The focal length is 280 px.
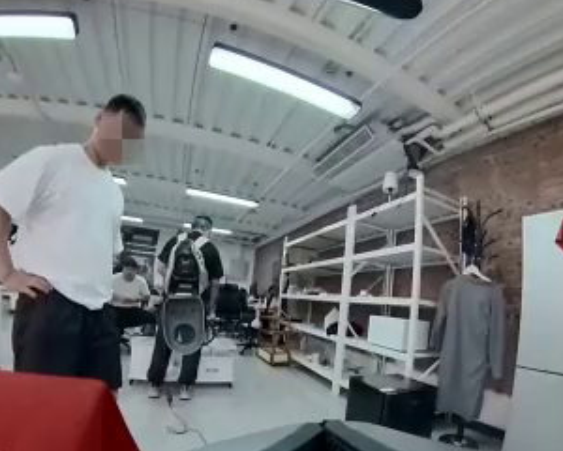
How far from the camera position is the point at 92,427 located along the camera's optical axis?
23.5 cm

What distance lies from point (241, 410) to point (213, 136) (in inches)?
122.70

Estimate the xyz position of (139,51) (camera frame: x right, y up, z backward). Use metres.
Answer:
(-1.275, 1.585, -2.340)

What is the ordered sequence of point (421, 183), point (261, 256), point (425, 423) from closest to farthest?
point (425, 423) < point (421, 183) < point (261, 256)

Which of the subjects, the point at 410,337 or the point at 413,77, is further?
the point at 413,77

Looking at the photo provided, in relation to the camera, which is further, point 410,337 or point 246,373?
point 246,373

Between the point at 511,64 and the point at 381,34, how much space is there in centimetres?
105.6

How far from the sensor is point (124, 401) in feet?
6.011

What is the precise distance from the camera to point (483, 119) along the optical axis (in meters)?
1.925

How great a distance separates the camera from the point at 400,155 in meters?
2.886

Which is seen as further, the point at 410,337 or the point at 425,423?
the point at 410,337

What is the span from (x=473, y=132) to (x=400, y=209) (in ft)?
3.046

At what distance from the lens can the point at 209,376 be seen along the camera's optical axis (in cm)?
242.4

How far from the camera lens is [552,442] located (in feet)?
2.426

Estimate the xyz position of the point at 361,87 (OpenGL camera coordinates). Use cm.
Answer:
(70.0, 129.6, -249.8)

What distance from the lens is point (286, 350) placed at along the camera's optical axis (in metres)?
3.784

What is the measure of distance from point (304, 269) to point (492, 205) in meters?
2.639

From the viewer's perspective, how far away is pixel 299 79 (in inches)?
80.10

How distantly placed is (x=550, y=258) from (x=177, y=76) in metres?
3.269

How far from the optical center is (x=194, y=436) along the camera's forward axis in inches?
56.88

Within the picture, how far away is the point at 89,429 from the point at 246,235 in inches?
222.66

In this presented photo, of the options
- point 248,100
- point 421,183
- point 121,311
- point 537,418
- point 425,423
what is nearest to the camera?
point 537,418

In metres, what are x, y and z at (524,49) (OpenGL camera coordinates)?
(1.734, 1.427, -1.572)
